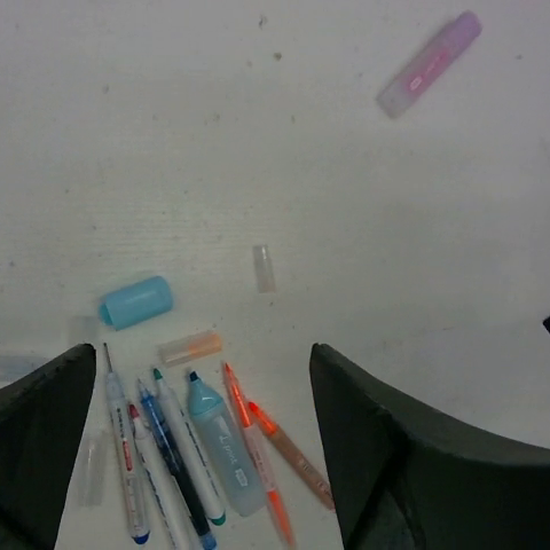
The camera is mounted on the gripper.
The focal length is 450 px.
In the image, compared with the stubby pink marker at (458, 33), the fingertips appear lower.
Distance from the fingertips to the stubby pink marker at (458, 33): 36.8 centimeters.
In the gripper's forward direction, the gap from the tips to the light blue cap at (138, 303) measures 9.0 centimeters.
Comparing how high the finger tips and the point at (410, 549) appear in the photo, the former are higher.
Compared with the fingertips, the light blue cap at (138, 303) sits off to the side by 4.9 centimeters left.
